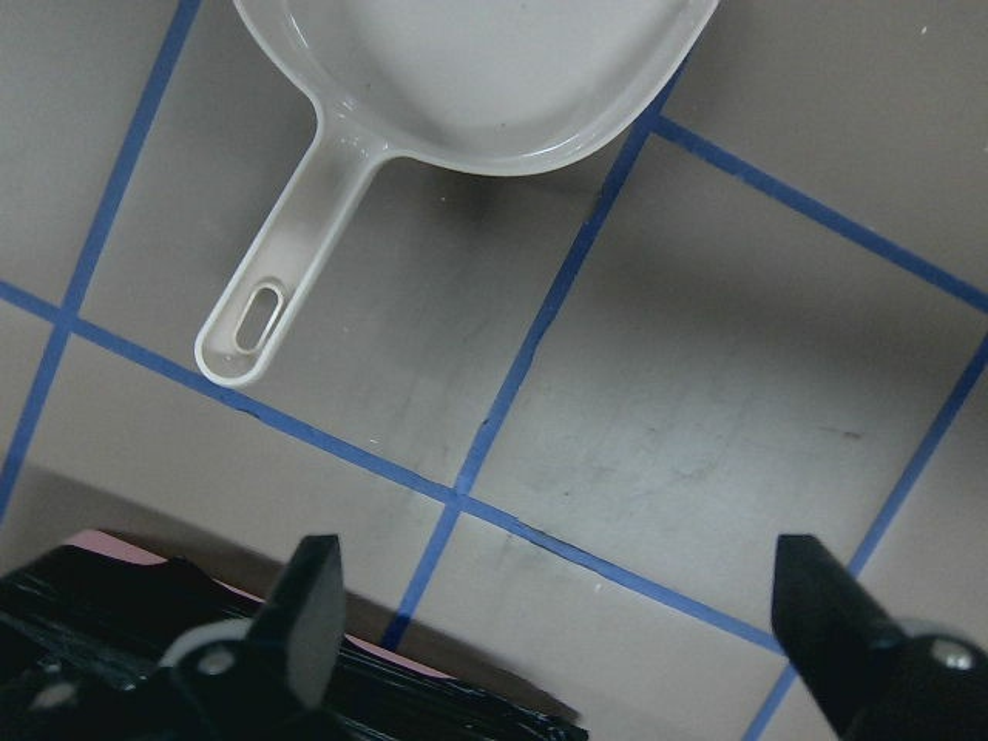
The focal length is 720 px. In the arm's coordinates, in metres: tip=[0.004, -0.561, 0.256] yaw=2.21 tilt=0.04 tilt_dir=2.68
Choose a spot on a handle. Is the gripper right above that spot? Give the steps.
Handle: pixel (249, 323)
Where the gripper would land: (520, 354)
Offset right in the image ≈ -0.133 m
Offset up in the image ≈ 0.027 m
Image right, in the arm's axes = (cos(yaw), sin(yaw)) = (cos(2.21), sin(2.21)) = (-0.597, 0.803)
Image up, in the arm's axes = (-sin(yaw), cos(yaw)) = (-0.803, -0.597)
Move = offset right * image right + offset up * image up = -0.133 * (-0.597, 0.803) + 0.027 * (-0.803, -0.597) = (0.058, -0.123) m
New position = tip + move = (0.004, -0.561) + (0.058, -0.123) = (0.062, -0.684) m
Length of the move = sqrt(0.058^2 + (-0.123)^2) = 0.136 m
Lined up (within 0.02 m)? 0.136 >= 0.02, so no
